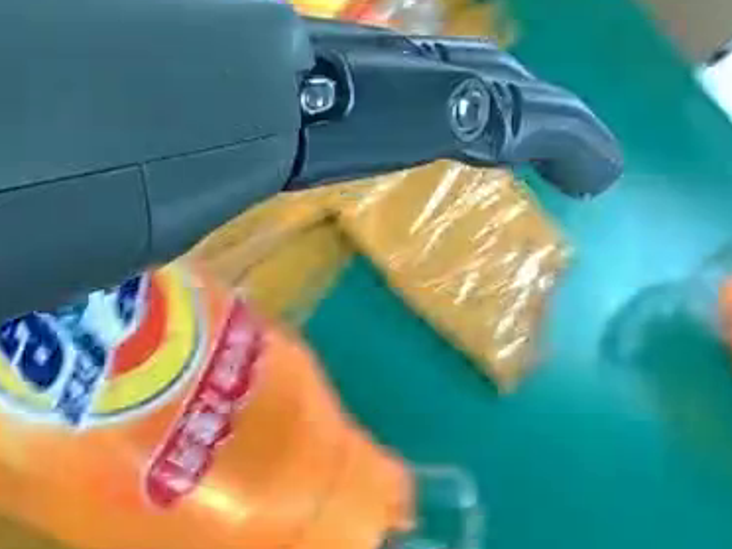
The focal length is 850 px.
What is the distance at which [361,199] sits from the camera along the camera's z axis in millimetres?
388

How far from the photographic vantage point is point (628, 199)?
1.785ft

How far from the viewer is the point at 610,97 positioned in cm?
58.7

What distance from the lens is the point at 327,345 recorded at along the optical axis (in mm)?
349
